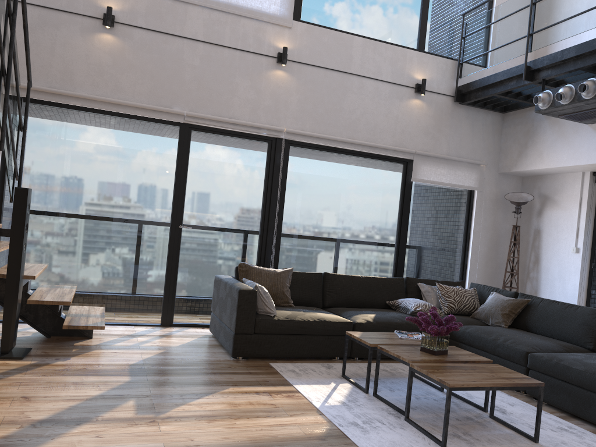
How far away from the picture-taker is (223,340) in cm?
443

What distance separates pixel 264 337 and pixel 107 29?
3.20m

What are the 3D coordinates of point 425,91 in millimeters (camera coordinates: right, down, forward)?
(1504, -1652, 6075)

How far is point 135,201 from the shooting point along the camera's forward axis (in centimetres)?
504

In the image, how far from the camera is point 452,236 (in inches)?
251

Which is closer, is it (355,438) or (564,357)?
(355,438)

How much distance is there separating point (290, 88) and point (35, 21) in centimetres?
246

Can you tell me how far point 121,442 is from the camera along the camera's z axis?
2472mm

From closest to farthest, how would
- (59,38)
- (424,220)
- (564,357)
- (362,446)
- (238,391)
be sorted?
(362,446) → (238,391) → (564,357) → (59,38) → (424,220)

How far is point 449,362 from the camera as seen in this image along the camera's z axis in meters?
3.30

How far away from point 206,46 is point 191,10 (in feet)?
1.21

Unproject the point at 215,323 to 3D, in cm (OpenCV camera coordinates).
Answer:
(-76, 85, 479)

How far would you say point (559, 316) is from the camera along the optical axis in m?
4.52

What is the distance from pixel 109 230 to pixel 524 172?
4789 millimetres

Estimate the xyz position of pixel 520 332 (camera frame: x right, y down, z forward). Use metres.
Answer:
(2.00, 0.90, 4.64)

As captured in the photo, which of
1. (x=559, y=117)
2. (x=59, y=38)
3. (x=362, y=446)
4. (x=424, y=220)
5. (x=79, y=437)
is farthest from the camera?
(x=424, y=220)

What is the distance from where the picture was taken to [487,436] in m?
3.00

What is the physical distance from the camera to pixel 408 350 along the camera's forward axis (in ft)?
11.5

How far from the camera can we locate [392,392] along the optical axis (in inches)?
145

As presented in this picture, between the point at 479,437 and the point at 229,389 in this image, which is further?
the point at 229,389

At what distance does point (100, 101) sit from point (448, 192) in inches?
160

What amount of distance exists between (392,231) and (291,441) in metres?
3.76

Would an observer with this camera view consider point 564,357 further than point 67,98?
No
